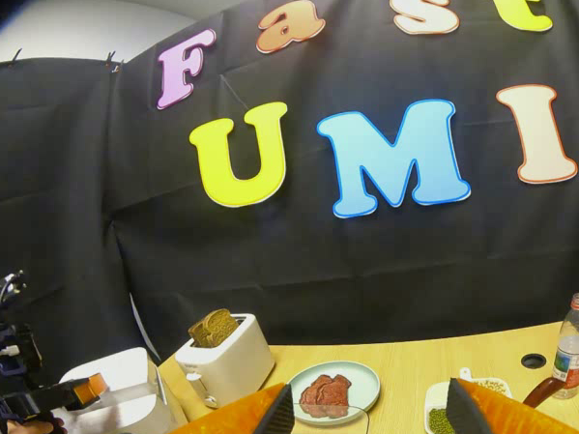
Given the bean dish at (x=438, y=416) and the spot at (x=210, y=158), return the one farther from the camera.
Options: the spot at (x=210, y=158) | the bean dish at (x=438, y=416)
the spot at (x=210, y=158)
Any idea how far the bottle at (x=573, y=348) is from the bean dish at (x=438, y=416)?
Options: 25.8 cm | 45.9 cm | 81.8 cm
25.8 cm
Can you see whether the spot at (x=156, y=221) or the bottle at (x=573, y=348) is farther from the camera?
Options: the spot at (x=156, y=221) | the bottle at (x=573, y=348)
the spot at (x=156, y=221)
the camera and the spot at (x=307, y=235) less than 180 cm apart?
Options: No | Yes
Yes
Along the optical axis, what's the offset from the spot at (x=296, y=382) to the spot at (x=212, y=204)?
Options: 18.3 cm | 62.6 cm | 33.9 cm
33.9 cm
Say the depth of the spot at (x=191, y=120).
Options: 93.4 cm | 174.9 cm
93.4 cm
For this image, determine the depth of the spot at (x=315, y=300).
Options: 55.2 cm | 85.5 cm
85.5 cm
